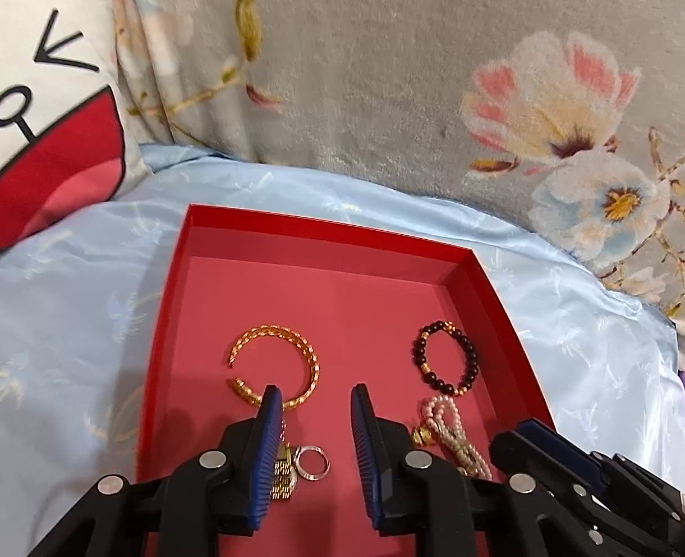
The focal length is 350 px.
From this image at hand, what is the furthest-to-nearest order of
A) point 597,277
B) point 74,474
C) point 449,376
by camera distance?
point 597,277 → point 449,376 → point 74,474

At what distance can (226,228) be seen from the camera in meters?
0.242

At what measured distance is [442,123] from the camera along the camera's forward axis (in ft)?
1.058

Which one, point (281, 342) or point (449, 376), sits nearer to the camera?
point (281, 342)

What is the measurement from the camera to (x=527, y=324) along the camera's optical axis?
12.61 inches

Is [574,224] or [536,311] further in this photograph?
[574,224]

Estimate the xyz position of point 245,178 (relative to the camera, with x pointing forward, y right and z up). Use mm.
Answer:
(325, -95, 101)

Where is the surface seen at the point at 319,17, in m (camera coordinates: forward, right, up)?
(0.246, -0.015, 0.237)

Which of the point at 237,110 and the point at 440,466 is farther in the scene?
the point at 237,110

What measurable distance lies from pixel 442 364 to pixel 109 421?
234 mm

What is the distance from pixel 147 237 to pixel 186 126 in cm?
17.3

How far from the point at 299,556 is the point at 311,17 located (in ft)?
1.296

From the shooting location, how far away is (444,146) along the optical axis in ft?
1.125

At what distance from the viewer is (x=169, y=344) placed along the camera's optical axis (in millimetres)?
174

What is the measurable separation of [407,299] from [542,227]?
10.03 inches

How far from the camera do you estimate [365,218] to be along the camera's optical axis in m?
0.348

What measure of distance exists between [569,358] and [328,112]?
0.359m

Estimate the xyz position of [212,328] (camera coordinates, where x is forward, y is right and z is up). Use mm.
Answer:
(214, -85, -32)

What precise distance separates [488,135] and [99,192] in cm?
38.3

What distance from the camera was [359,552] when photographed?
14.3 cm

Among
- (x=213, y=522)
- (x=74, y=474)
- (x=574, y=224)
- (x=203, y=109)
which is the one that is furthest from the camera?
(x=574, y=224)

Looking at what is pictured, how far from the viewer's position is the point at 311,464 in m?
0.173

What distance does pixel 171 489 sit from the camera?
59mm
